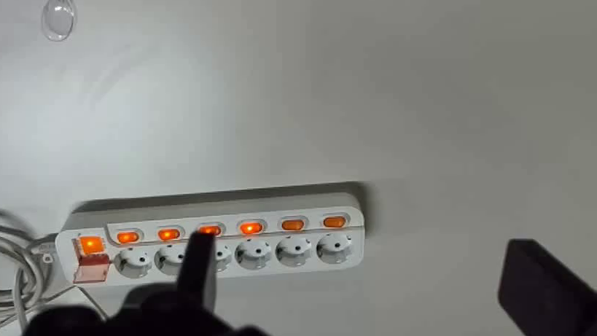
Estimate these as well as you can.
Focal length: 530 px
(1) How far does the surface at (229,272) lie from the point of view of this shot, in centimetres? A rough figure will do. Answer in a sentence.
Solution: In this image, the depth of the surface at (229,272) is roughly 55 cm.
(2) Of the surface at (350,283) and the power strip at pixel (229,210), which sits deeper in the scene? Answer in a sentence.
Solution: Given the surface at (350,283) and the power strip at pixel (229,210), the farther one from the lens is the surface at (350,283).
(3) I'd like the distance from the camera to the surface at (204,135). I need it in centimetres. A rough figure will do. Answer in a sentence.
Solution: The surface at (204,135) is at a depth of 53 cm.
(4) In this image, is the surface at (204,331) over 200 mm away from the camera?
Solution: No
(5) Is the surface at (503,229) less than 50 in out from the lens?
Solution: Yes
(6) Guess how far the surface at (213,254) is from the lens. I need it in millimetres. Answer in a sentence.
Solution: The surface at (213,254) appears at a camera distance of 146 mm.
